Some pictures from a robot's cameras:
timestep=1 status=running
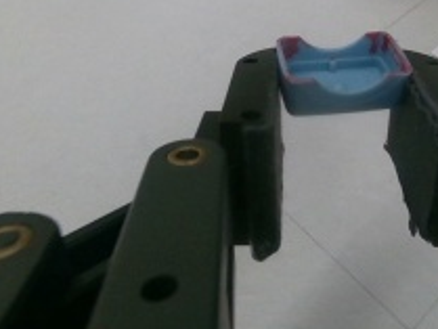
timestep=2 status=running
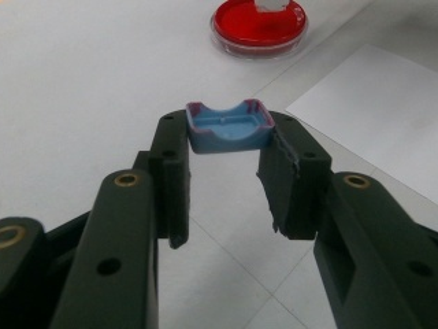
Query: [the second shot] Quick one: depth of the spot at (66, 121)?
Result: ~204 mm
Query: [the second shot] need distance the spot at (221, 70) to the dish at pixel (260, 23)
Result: ~55 mm
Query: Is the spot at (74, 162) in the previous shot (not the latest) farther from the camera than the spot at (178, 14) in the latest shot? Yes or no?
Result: no
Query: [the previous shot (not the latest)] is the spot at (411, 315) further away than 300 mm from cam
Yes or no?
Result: no
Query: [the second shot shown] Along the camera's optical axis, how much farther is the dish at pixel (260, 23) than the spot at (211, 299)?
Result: ~109 mm
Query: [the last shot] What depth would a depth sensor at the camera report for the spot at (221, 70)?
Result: ~231 mm
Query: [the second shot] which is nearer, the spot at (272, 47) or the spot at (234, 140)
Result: the spot at (234, 140)
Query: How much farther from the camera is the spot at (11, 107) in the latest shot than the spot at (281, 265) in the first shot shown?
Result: 60 mm
